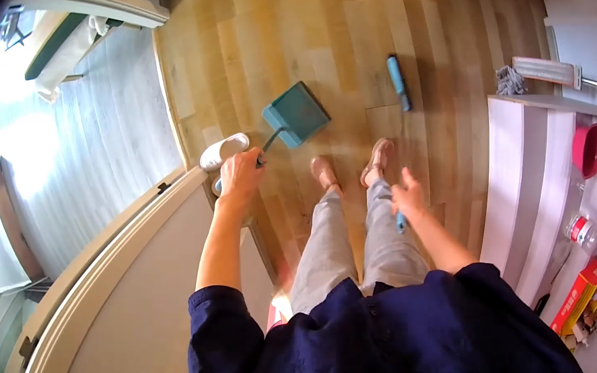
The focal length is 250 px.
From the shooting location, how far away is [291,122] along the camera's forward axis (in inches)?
41.58

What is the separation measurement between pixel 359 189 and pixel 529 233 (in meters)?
1.11

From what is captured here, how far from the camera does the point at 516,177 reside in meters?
0.92

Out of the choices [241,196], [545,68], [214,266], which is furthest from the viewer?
[545,68]

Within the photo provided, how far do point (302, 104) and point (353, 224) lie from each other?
71.6 centimetres

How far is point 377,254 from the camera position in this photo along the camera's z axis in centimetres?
60.8

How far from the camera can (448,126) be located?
110.0cm

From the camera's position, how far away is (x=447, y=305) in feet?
0.71

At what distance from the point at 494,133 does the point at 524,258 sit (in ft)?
2.76

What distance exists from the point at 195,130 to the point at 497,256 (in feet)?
6.26

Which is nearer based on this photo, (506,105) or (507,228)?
(506,105)

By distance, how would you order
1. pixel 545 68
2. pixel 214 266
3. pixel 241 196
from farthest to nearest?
1. pixel 545 68
2. pixel 241 196
3. pixel 214 266

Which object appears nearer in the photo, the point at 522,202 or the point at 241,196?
the point at 241,196

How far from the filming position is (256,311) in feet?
3.51

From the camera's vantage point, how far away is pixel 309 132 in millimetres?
1086

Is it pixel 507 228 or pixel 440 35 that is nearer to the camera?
pixel 440 35

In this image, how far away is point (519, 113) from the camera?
0.79 m

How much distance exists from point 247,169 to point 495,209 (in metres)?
1.45

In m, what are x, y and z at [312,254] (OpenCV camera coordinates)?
(0.037, 0.185, 0.669)

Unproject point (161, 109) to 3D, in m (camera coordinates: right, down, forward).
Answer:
(-0.725, -0.405, 1.122)

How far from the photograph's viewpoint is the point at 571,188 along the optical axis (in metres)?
0.68

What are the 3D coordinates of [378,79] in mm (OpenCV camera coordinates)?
(351, -495, 1033)

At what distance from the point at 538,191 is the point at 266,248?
5.170ft
